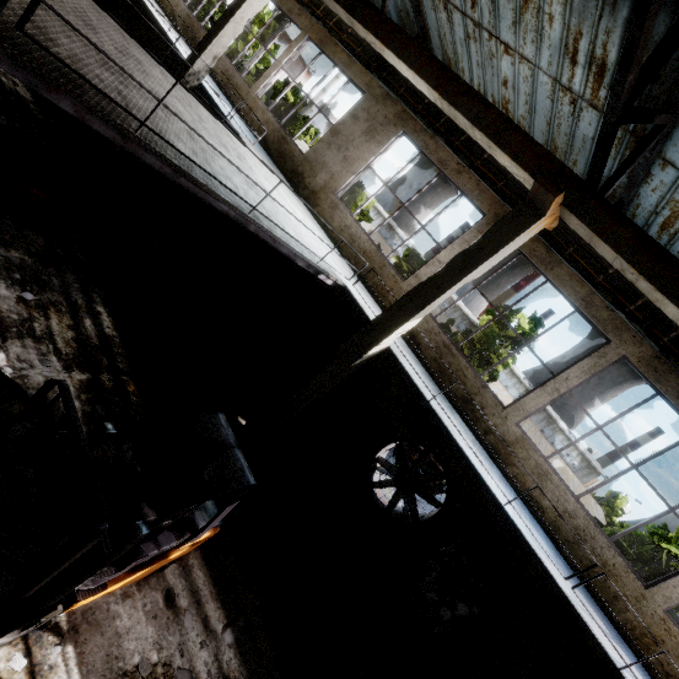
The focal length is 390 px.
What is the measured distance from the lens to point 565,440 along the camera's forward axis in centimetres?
4626

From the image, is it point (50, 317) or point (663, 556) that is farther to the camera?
point (663, 556)

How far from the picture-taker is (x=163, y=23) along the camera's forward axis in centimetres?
1413

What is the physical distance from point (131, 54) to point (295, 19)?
10.5m

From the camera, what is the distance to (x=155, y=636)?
4.90m

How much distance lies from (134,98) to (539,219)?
20.4 feet

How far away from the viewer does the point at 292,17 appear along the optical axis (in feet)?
46.1

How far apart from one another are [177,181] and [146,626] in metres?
5.60

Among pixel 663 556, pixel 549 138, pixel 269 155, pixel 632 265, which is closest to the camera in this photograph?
pixel 632 265

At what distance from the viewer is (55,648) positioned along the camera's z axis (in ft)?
13.2

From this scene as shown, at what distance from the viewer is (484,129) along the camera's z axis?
7.37 m

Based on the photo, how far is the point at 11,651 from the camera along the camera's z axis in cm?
374

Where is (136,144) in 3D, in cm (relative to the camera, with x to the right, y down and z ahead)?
(-211, -203, 401)

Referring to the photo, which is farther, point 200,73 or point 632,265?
point 200,73

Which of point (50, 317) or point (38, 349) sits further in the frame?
point (50, 317)

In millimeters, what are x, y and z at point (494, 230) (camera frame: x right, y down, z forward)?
(2679, -1900, 6999)

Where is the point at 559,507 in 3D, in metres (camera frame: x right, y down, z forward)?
(4.66, 3.58, 8.55)

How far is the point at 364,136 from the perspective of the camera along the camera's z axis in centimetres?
1204

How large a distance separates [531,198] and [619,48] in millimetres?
2263

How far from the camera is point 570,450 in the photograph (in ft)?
151

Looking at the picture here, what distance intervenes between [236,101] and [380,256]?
8881mm

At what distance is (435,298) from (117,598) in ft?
21.4

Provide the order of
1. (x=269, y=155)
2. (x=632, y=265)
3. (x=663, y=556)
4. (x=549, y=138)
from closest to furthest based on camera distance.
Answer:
(x=632, y=265) < (x=549, y=138) < (x=269, y=155) < (x=663, y=556)
